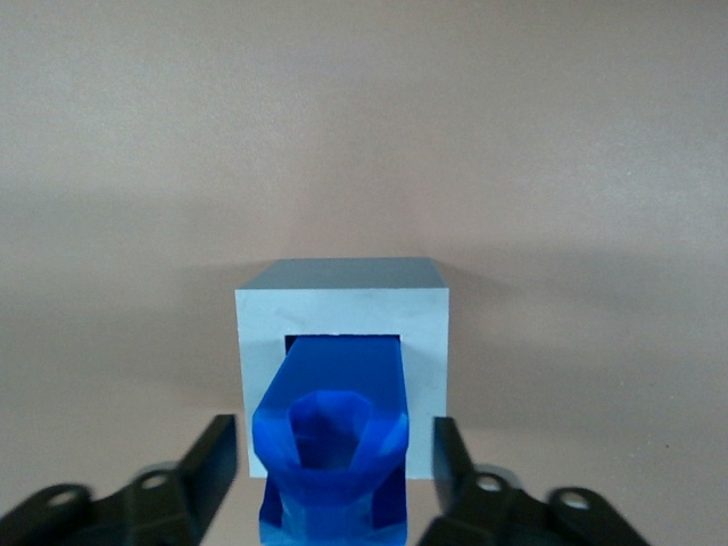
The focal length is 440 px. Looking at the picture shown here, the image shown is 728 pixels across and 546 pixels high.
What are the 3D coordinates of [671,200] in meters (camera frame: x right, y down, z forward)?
(0.176, -0.042, 0.252)

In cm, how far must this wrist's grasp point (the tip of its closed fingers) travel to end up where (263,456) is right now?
3.6

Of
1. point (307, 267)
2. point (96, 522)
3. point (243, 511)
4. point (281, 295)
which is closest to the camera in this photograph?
point (96, 522)

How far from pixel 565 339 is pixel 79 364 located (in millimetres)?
307

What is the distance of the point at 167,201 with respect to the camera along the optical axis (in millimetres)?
256

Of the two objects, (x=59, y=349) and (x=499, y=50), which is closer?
(x=499, y=50)

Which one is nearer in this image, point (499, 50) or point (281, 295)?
point (281, 295)

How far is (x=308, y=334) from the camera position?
19.2cm

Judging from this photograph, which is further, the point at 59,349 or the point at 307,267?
the point at 59,349

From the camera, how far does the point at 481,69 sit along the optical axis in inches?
9.44

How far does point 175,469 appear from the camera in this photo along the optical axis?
109 millimetres

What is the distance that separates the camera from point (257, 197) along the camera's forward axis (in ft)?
0.836

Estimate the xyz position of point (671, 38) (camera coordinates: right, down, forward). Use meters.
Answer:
(0.164, -0.128, 0.235)

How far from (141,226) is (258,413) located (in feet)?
0.586

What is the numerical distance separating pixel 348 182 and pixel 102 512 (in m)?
0.194

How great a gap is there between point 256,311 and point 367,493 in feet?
0.301

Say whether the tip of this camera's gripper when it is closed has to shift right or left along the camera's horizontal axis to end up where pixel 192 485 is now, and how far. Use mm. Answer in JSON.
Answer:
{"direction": "left", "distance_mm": 34}

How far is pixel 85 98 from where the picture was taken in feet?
0.803

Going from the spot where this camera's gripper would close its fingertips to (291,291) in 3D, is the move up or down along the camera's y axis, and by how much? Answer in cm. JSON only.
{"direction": "up", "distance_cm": 4.6}

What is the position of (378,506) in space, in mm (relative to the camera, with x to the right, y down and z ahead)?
(3, 68, 126)

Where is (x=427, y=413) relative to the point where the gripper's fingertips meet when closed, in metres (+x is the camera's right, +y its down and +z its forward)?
(0.036, 0.010, 0.044)

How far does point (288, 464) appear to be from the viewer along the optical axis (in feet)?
0.401

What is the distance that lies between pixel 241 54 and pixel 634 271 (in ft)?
0.850

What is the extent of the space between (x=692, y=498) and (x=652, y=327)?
12.6 cm

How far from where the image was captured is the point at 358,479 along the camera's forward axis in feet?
0.397

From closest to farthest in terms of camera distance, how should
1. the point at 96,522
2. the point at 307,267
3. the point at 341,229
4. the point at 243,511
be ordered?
the point at 96,522
the point at 307,267
the point at 341,229
the point at 243,511

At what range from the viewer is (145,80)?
242mm
